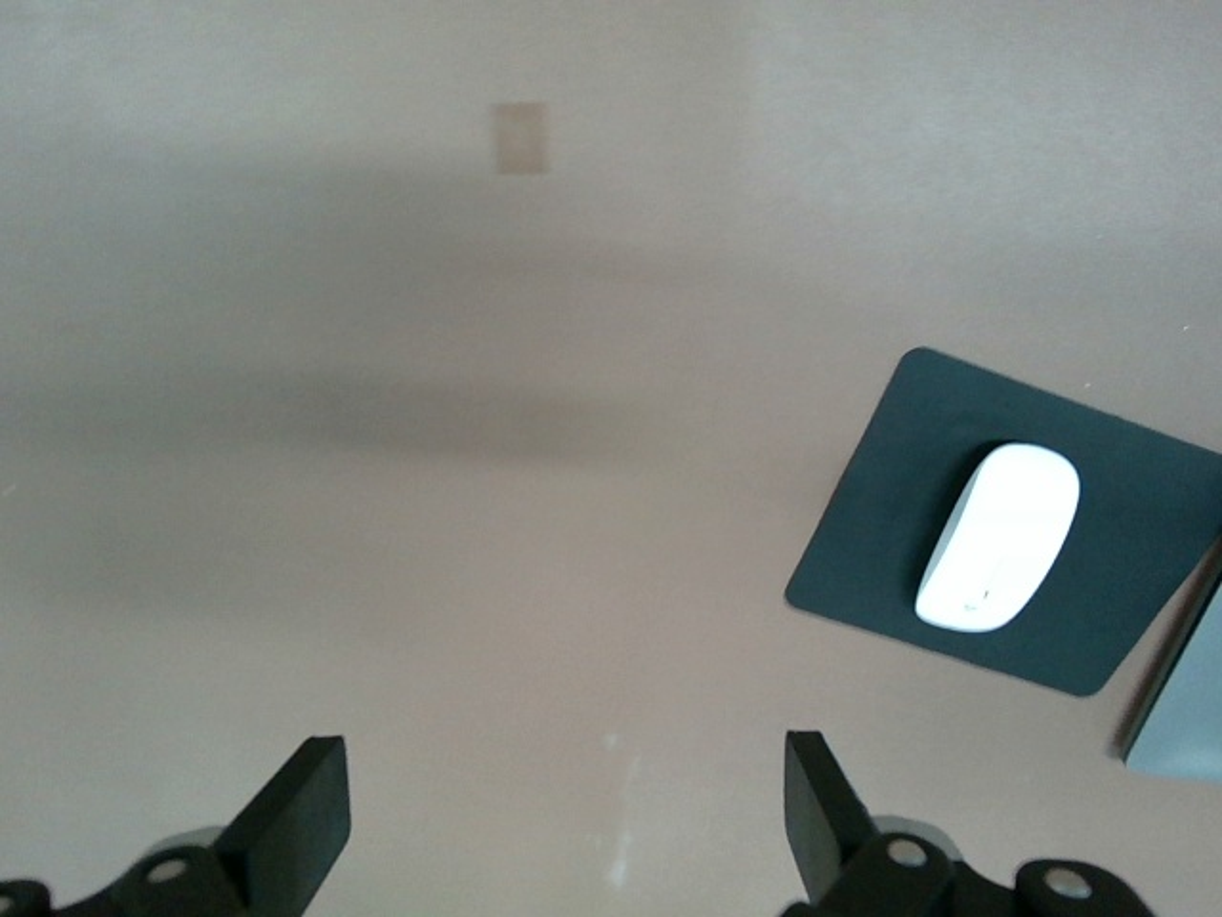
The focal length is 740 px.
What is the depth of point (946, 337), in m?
0.364
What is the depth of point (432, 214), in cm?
34.9
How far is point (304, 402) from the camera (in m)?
0.388
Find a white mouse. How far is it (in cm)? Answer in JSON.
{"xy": [1007, 526], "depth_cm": 37.5}
